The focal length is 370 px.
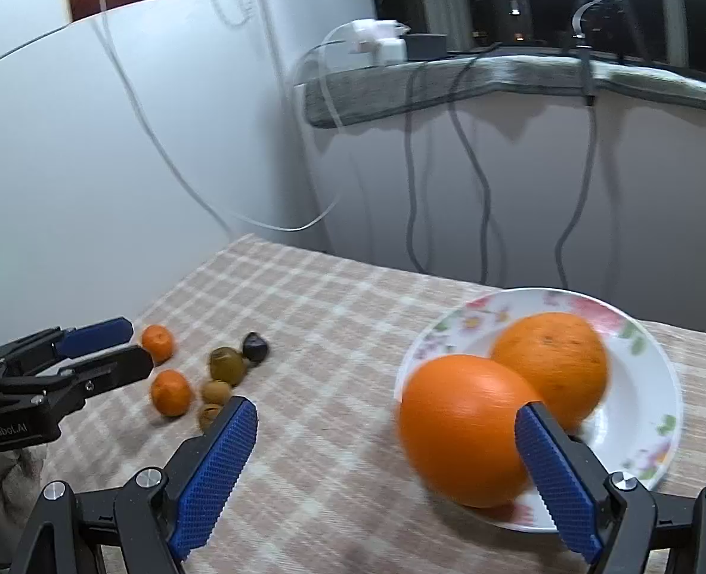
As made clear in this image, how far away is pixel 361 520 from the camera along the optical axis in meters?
0.177

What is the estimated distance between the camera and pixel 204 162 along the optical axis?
18.50 inches

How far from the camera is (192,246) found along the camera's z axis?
48.5 cm

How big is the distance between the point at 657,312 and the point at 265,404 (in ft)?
1.614

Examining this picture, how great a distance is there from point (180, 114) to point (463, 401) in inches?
19.09

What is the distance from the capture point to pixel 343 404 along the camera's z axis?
0.823ft

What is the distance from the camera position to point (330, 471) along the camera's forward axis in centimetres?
20.9

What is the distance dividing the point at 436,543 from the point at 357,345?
171mm

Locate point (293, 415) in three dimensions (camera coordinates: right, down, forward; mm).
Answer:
(-44, 92, 252)

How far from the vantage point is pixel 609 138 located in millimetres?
310

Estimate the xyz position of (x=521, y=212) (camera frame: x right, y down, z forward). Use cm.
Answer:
(21.8, -10.0, 43.8)

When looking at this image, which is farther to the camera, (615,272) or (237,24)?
(237,24)

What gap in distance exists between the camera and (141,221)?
0.414m

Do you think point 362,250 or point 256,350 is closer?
point 256,350

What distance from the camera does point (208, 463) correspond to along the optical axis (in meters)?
0.078

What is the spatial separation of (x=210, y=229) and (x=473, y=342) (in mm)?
411

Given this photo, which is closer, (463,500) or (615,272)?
(463,500)

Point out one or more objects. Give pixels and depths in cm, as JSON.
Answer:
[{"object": "floral plate", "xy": [643, 346], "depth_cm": 18.4}]
